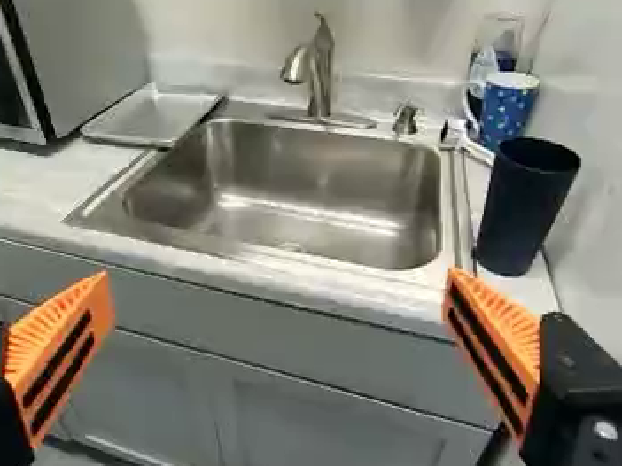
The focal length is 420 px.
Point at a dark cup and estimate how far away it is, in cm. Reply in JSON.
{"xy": [507, 227], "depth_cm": 52.5}
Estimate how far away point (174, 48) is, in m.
1.10
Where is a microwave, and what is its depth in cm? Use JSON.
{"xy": [31, 57], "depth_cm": 76.1}
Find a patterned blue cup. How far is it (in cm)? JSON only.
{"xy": [511, 93], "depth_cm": 75.0}
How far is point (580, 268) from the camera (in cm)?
48.4
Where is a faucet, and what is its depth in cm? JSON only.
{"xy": [305, 66], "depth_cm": 72.4}
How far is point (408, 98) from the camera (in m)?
0.97
